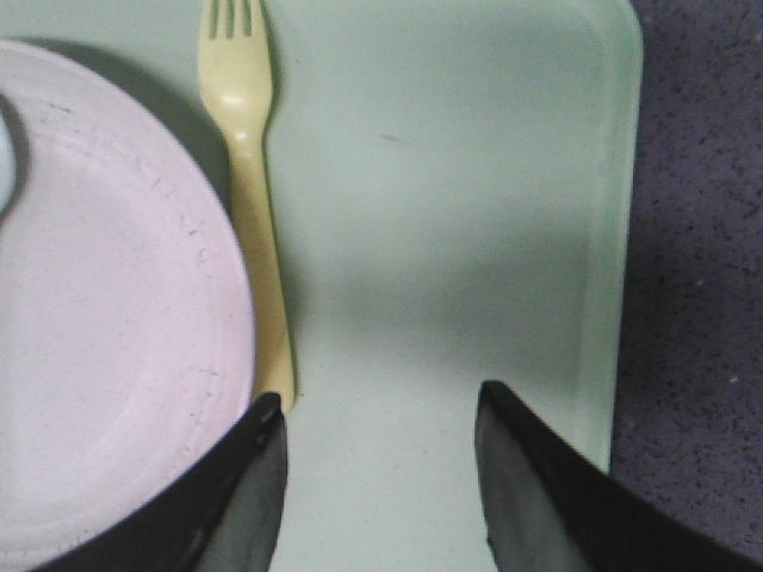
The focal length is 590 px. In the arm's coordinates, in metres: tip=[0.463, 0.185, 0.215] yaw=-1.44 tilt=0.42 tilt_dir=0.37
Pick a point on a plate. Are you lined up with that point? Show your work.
Plate: at (125, 306)
Where the gripper would land: (419, 371)
Offset right in the picture ≈ -0.105 m
Offset up in the picture ≈ 0.026 m
Picture right, in the arm's axes = (cos(yaw), sin(yaw)) = (cos(-1.44), sin(-1.44)) = (0.130, -0.991)
Picture up, in the arm's axes = (-sin(yaw), cos(yaw)) = (0.991, 0.130)
Move = offset right · picture right + offset up · picture up = -0.105 · (0.130, -0.991) + 0.026 · (0.991, 0.130) = (0.012, 0.107) m
Goal = tip + move = (0.463, 0.185) + (0.012, 0.107) = (0.475, 0.292) m
Length of the move = √(0.012² + 0.107²) = 0.108 m
Lined up (within 0.02 m)? 0.108 ≥ 0.02, so no
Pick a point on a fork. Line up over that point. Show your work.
Fork: at (234, 58)
Where the gripper would land: (419, 371)
Offset right in the picture ≈ -0.062 m
Offset up in the picture ≈ 0.112 m
Picture right, in the arm's axes = (cos(yaw), sin(yaw)) = (cos(-1.44), sin(-1.44)) = (0.130, -0.991)
Picture up, in the arm's axes = (-sin(yaw), cos(yaw)) = (0.991, 0.130)
Move = offset right · picture right + offset up · picture up = -0.062 · (0.130, -0.991) + 0.112 · (0.991, 0.130) = (0.103, 0.076) m
Goal = tip + move = (0.463, 0.185) + (0.103, 0.076) = (0.566, 0.261) m
Length of the move = √(0.103² + 0.076²) = 0.128 m
Lined up before moving (within 0.02 m)? 0.128 ≥ 0.02, so no
